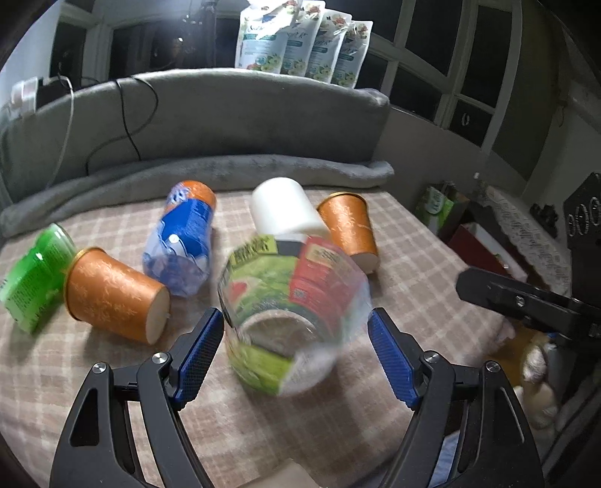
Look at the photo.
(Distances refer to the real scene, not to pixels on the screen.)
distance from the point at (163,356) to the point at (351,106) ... 0.475 m
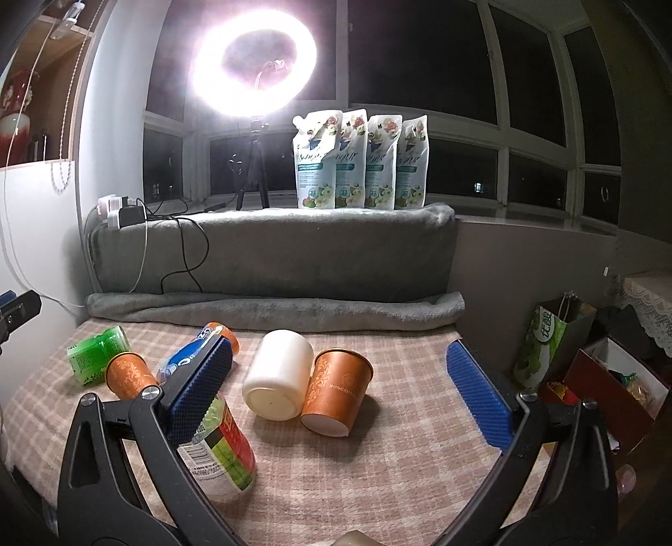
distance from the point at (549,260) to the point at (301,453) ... 0.644 m
